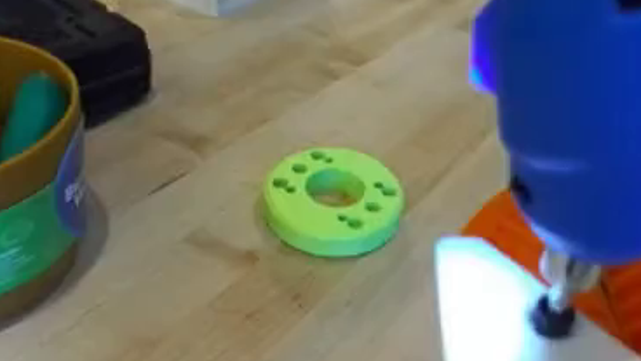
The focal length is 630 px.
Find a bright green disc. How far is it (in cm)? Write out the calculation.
Location: (333, 194)
Edge pixels: (265, 202), (403, 202)
Apparent span = 403 - 265 = 138 px
Physical span ≈ 8.5 cm
Distance from the camera = focal length * physical span / apparent span = 630 * 8.5 / 138 = 38.8 cm
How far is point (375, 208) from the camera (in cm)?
40.0
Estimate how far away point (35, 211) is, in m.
0.288
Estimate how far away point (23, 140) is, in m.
0.299
